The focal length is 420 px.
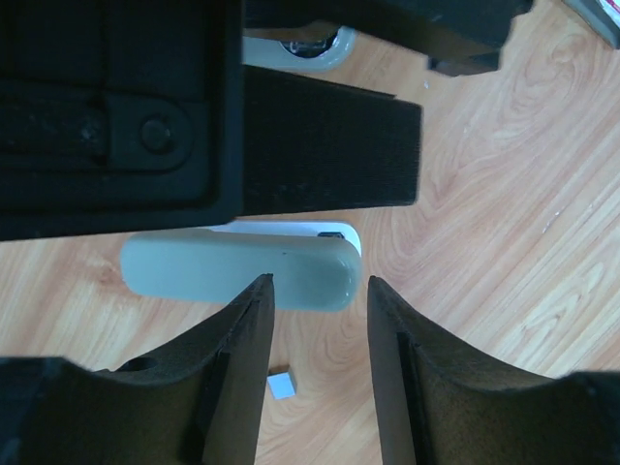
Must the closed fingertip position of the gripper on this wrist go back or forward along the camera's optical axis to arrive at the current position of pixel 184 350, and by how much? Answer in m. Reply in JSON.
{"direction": "back", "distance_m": 0.067}

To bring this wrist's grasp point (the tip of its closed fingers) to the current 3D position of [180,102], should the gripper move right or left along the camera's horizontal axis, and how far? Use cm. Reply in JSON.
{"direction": "left", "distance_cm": 2.0}

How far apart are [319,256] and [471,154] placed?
0.10 metres

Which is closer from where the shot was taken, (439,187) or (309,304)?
(309,304)

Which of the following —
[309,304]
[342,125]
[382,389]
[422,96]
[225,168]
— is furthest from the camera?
[422,96]

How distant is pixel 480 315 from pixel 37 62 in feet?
0.72

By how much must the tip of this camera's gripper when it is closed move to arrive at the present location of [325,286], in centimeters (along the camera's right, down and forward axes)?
(0.3, 0.2, 1.4)

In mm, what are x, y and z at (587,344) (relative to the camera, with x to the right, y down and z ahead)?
(150, 60, 218)

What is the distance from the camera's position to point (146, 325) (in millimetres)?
230

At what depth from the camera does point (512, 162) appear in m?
0.20

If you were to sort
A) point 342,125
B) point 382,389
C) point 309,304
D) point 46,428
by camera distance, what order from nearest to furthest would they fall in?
point 46,428 < point 342,125 < point 382,389 < point 309,304

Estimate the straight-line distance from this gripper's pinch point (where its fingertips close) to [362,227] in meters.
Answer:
0.07

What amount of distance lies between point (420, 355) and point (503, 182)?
15.1cm

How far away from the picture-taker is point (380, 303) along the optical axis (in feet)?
0.37

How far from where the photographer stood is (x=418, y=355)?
0.261ft

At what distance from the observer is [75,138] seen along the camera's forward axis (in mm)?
46

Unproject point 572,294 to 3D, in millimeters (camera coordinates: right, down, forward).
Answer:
(137, 33, 213)

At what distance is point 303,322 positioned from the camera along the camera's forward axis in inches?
8.84

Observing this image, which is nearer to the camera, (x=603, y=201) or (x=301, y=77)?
(x=301, y=77)

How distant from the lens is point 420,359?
0.252 feet

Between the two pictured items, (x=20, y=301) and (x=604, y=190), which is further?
(x=20, y=301)

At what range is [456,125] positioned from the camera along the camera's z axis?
19.7 centimetres

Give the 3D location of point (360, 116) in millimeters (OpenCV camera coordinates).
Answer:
(10, -22, 80)

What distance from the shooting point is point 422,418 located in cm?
6.6

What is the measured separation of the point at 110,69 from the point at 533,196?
20.4cm

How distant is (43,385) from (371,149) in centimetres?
6.6

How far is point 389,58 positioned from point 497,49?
0.461ft
